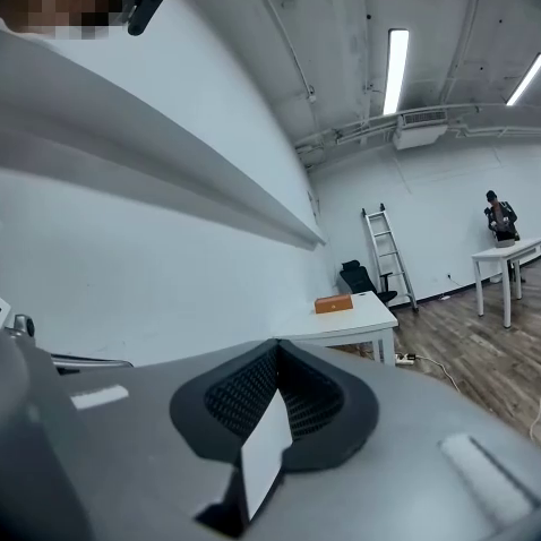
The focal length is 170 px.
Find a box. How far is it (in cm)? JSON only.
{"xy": [337, 302], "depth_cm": 108.1}
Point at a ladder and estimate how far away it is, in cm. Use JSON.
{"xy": [372, 220], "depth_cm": 303.3}
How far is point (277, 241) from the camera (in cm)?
128.5
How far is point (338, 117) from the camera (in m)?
2.313
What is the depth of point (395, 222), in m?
2.884
